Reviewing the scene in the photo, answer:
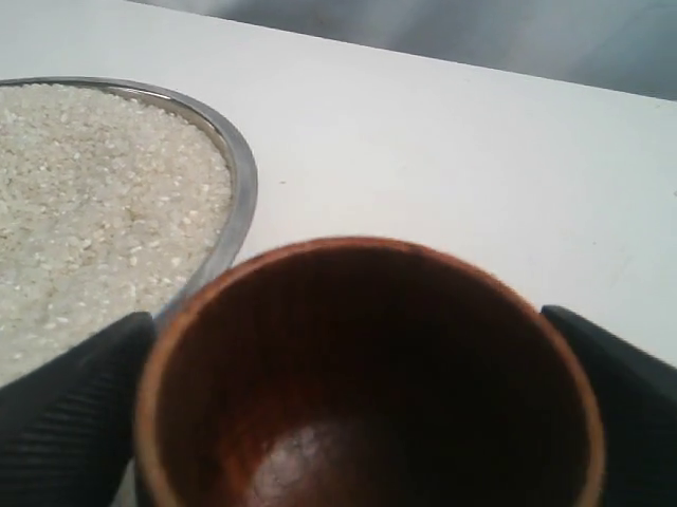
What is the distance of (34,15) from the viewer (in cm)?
44.0

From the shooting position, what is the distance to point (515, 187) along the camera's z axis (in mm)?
255

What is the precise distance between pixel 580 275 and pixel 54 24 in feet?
1.407

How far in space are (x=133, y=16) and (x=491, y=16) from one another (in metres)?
0.358

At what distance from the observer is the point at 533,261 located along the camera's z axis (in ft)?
0.701

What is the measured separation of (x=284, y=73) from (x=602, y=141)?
8.02 inches

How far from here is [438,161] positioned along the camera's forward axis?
27.3 cm

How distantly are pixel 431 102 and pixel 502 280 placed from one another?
0.157 m

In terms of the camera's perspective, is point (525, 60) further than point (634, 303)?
Yes

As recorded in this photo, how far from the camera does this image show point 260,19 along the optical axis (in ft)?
2.184

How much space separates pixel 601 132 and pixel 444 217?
13.1 cm

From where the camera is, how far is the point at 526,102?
1.079 feet

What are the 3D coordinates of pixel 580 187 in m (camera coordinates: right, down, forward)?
(0.118, -0.021, 0.257)

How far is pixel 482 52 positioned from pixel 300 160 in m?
0.395

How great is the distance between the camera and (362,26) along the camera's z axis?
62.2 centimetres

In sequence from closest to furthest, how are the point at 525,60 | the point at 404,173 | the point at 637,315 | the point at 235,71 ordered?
the point at 637,315
the point at 404,173
the point at 235,71
the point at 525,60

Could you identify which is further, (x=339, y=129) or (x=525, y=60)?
(x=525, y=60)

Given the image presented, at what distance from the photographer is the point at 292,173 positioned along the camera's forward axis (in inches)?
10.26

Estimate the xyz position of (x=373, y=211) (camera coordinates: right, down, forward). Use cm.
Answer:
(1.6, -0.9, 23.8)

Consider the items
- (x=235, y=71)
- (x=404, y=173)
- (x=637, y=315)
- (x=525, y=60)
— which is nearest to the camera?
(x=637, y=315)

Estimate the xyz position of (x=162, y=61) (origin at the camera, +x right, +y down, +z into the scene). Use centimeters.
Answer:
(-12.3, -11.9, 36.8)

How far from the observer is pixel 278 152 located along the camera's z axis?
0.904 feet

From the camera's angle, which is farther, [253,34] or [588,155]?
[253,34]
